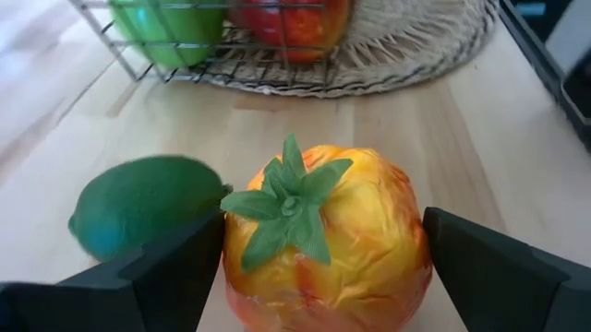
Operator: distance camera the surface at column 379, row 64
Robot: 206 mm
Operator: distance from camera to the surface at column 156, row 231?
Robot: 112 mm
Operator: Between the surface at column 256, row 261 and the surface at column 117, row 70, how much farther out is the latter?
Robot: 141 mm
